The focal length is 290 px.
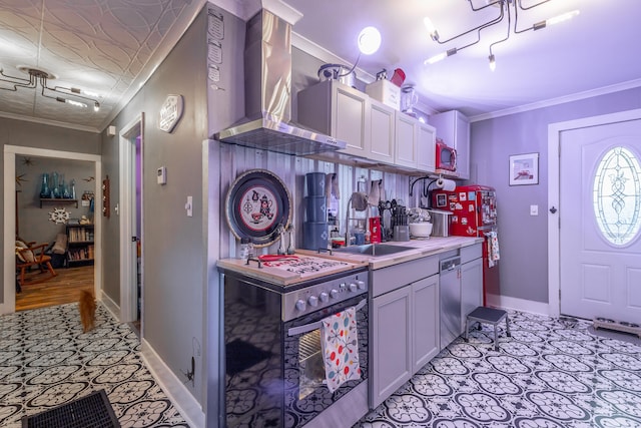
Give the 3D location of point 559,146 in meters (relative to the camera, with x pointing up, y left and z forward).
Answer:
(0.79, -2.80, 3.42)

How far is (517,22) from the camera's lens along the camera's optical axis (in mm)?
2061

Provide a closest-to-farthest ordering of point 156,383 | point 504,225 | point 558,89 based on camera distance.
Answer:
point 156,383 → point 558,89 → point 504,225

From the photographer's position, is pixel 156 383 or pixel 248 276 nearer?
pixel 248 276

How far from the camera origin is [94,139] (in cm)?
423

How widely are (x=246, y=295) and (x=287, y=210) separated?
2.30 feet

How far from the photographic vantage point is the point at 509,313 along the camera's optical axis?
3570 millimetres

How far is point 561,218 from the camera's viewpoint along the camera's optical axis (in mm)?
3418

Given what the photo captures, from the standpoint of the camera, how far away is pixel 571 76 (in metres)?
2.89

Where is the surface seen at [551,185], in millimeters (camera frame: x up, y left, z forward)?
(332, -2734, 3449)

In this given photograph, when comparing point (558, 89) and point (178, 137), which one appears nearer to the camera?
point (178, 137)

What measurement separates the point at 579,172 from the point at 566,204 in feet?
1.24

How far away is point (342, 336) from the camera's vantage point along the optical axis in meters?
1.48

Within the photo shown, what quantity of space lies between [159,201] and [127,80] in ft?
4.51

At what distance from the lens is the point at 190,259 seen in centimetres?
184

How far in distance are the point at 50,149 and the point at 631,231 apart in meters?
7.00

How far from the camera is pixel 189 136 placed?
1845mm

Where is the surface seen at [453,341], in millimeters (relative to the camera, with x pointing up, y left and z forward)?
(-1182, -1233, 2707)

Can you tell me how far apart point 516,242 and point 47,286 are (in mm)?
7240

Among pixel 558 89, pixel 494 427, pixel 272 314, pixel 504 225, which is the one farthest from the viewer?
pixel 504 225

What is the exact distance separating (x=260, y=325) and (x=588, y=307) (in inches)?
151

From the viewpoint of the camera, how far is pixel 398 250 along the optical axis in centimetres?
246

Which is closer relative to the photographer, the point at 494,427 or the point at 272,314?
the point at 272,314
